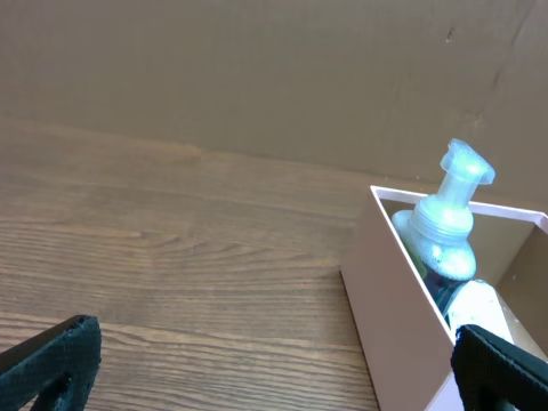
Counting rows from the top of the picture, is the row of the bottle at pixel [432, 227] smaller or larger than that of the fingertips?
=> smaller
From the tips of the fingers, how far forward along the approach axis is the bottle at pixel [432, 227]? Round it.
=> about 17 cm
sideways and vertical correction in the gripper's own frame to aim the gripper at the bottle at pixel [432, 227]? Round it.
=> 12 cm right and 6 cm down
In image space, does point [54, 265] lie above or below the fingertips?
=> above
